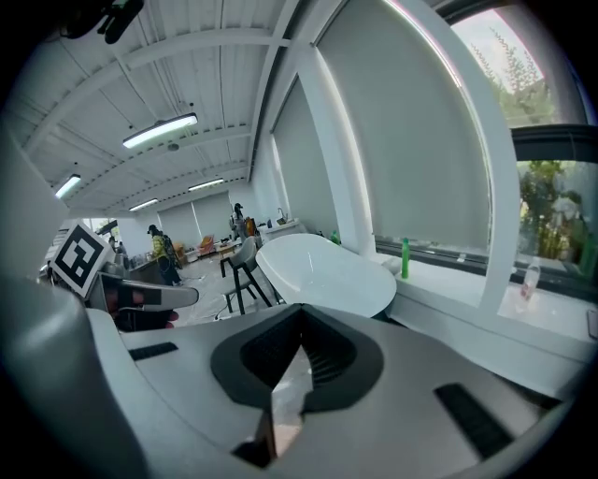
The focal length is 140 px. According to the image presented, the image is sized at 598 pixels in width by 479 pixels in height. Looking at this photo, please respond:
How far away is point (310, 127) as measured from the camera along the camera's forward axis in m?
1.300

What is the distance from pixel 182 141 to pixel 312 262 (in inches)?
118.95

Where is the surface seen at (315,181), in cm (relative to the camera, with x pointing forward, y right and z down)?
(157.4, 16.6, -64.4)

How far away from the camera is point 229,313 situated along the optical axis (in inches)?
56.01

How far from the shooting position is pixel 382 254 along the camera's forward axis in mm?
1073

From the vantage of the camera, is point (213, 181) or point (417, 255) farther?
point (213, 181)

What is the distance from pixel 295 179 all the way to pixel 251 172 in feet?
10.007

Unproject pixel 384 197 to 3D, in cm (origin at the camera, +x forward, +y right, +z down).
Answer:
(85.2, 56.1, -26.6)

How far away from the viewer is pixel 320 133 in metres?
0.978

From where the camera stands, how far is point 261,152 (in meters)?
2.706

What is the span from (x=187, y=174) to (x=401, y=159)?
16.933 feet

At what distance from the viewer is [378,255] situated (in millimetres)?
1069

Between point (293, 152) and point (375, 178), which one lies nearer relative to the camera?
point (375, 178)

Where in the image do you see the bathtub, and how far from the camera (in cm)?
(321,271), 137.7 cm

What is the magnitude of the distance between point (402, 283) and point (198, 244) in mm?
5880

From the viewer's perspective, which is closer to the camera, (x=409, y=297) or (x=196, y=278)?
(x=409, y=297)

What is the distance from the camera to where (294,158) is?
72.54 inches

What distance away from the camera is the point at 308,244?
150.1 cm
